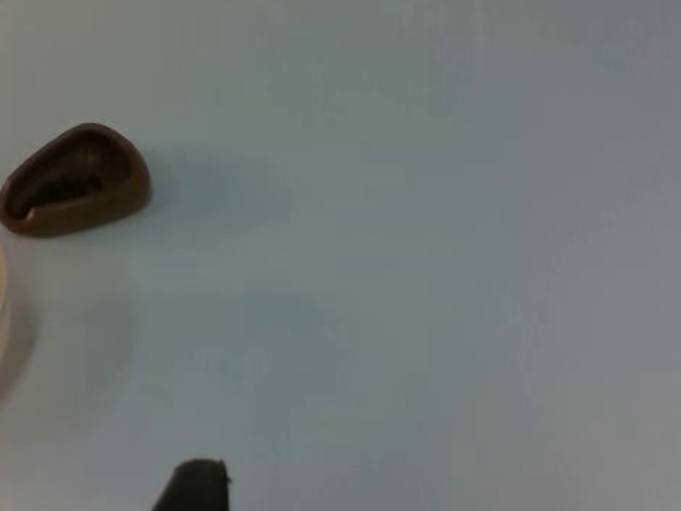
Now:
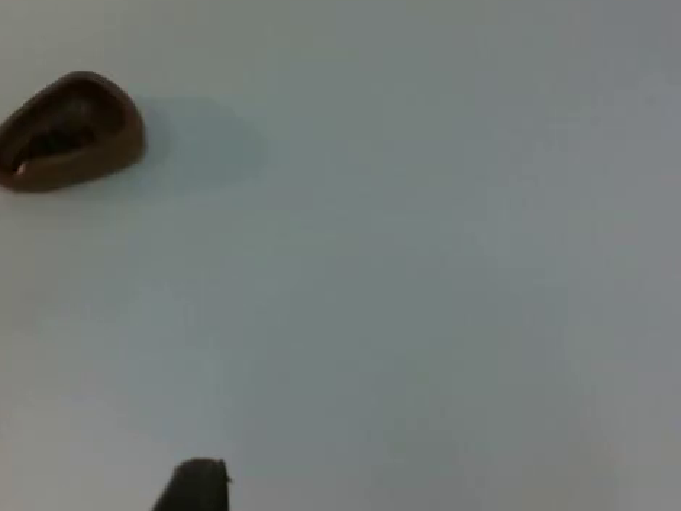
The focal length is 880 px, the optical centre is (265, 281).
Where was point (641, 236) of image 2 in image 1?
[632, 278]
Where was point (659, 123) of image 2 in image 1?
[647, 171]
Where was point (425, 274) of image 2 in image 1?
[423, 314]
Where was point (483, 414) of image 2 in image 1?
[482, 450]
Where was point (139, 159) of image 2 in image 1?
[147, 205]
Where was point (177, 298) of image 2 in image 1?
[181, 339]
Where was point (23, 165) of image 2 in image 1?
[32, 212]
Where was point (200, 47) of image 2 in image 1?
[204, 100]
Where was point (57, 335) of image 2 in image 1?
[63, 374]
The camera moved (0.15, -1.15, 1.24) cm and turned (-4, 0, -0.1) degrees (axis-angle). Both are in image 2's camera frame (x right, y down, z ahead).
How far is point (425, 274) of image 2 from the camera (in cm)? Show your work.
Match in image 1: (423, 314)
Lens distortion: small
Corrected for the turn = (423, 314) rotated by (4, 0, 0.1) degrees = (423, 253)
Shift in y = 253 - 274 = -21 px
Pixels from centre = 253 - 281 = -28 px
Depth = (focal length * move down - pixels from centre * move ahead) / shift = (880 * (-1.15) - (-28) * 1.24) / (-21) = (-1012 - (-34.72)) / (-21) = -977.28 / (-21) = 46.5 cm
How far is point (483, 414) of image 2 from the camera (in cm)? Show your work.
Match in image 1: (482, 450)
Lens distortion: small
Corrected for the turn = (482, 450) rotated by (4, 0, 0.1) degrees = (479, 387)
Shift in y = 387 - 414 = -27 px
Pixels from centre = 387 - 281 = 106 px
Depth = (focal length * move down - pixels from centre * move ahead) / shift = (880 * (-1.15) - 106 * 1.24) / (-27) = (-1012 - 131.44) / (-27) = -1143.44 / (-27) = 42.3 cm
